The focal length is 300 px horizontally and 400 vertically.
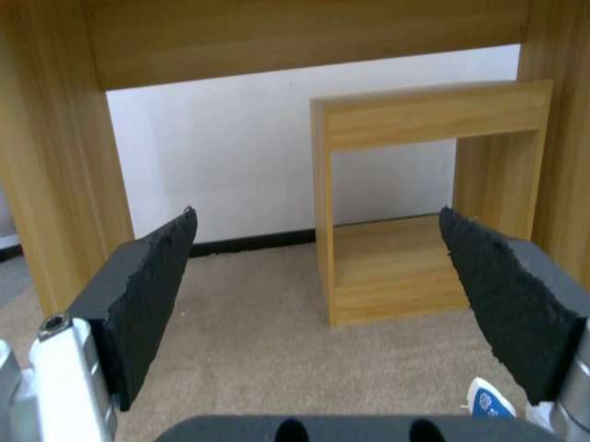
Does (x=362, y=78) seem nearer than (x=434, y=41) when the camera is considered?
No

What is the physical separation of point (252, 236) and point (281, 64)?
1.996ft

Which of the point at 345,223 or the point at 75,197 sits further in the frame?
the point at 345,223

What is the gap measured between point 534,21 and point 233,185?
110.0 cm

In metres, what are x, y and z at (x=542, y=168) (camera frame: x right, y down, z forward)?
(0.729, -0.109, 0.875)

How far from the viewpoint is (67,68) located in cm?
74.8

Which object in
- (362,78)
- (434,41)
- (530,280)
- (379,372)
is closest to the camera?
(530,280)

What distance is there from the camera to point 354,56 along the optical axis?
0.917m

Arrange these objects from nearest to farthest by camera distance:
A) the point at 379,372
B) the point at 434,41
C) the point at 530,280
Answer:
the point at 530,280
the point at 379,372
the point at 434,41

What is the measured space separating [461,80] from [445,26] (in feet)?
1.191

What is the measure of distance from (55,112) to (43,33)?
0.133 meters

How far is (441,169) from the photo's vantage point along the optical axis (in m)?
1.288

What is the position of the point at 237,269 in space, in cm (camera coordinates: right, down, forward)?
(-23.9, 15.7, 120.8)

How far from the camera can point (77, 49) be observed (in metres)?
0.789

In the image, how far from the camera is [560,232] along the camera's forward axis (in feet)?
2.743

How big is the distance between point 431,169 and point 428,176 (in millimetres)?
26

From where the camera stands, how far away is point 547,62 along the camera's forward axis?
2.771 feet

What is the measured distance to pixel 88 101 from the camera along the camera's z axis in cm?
81.8

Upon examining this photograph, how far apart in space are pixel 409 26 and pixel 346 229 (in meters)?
0.567

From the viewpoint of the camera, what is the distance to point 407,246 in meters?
1.020

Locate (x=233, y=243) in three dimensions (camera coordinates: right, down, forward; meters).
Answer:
(-0.281, 0.084, 1.327)

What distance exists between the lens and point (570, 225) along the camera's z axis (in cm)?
80.8

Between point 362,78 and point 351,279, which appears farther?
point 362,78
